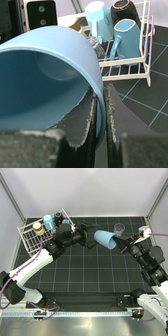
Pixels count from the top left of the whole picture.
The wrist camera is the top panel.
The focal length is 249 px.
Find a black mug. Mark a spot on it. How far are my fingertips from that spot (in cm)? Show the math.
Where the fingertips would meet: pixel (101, 91), depth ≈ 14.9 cm
Black mug: pixel (124, 9), depth ≈ 67.5 cm
Ahead = object depth − fingertip depth = 67.5 − 14.9 = 52.6 cm
Right of the fingertips ≈ 5.3 cm
Down from the fingertips ≈ -15.9 cm
Distance = √(ahead² + right² + down²) = √(52.6² + 5.3² + (-15.9)²) = 55.2 cm
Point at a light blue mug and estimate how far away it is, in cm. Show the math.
Location: (124, 39)
Edges: (115, 39), (140, 38)
Size in the image = √((140 − 115)² + (39 − 38)²) = 25 px
Real size ≈ 6.3 cm
Depth = focal length × real size / size in the image = 249 × 6.3 / 25 = 62.7 cm
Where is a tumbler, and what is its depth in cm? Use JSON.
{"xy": [29, 80], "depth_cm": 18.4}
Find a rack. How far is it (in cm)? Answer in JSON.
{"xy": [134, 61], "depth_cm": 58.3}
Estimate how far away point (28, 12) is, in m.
0.319
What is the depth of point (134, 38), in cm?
61.5
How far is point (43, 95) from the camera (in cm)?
18.9
